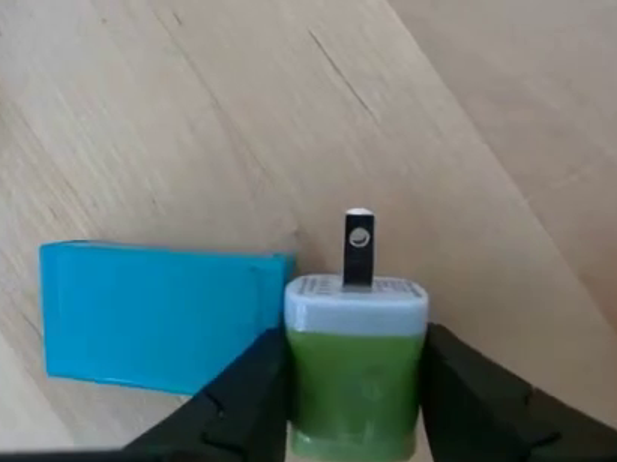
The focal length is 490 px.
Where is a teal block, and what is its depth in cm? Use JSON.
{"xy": [155, 312], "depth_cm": 11.6}
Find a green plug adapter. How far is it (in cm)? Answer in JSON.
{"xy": [355, 315], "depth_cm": 9.2}
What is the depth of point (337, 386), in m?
0.09
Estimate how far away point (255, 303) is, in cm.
11.1
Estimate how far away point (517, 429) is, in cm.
6.2
